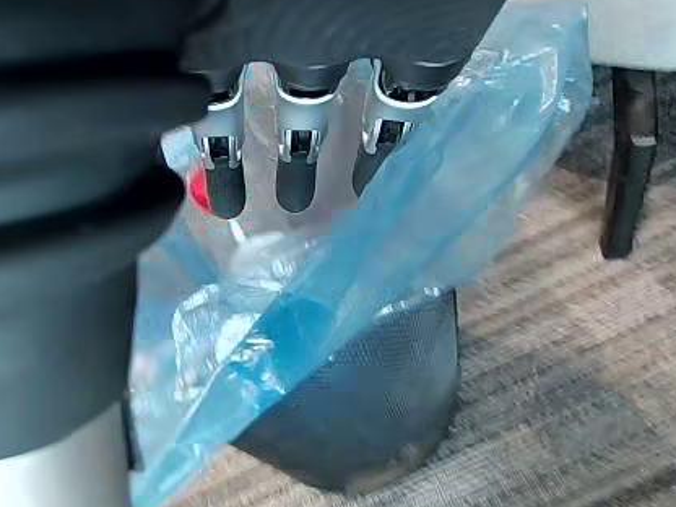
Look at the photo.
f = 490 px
Q1. Tell me the distance from the viewpoint to the point at (x=73, y=333). Give it in cm. Tell me briefly.
A1. The estimated depth of the point at (x=73, y=333) from the camera is 5.4 centimetres.

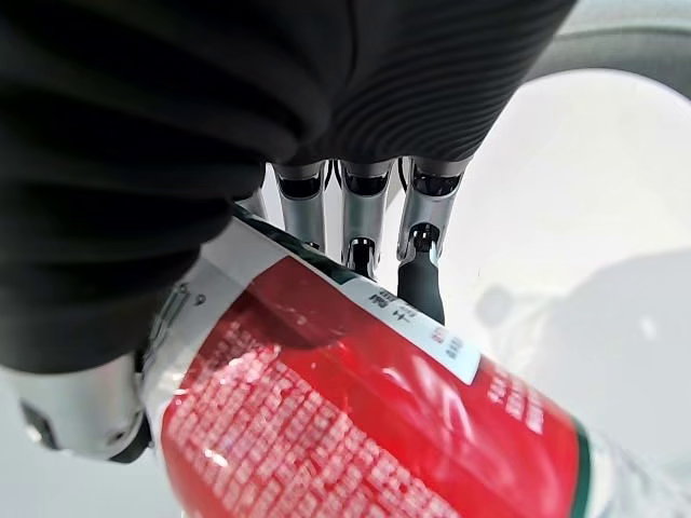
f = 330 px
Q2. Tell me the distance from the viewpoint to the point at (x=658, y=487). Give it in cm. Tell me briefly.
A2. The estimated depth of the point at (x=658, y=487) from the camera is 5.9 centimetres.

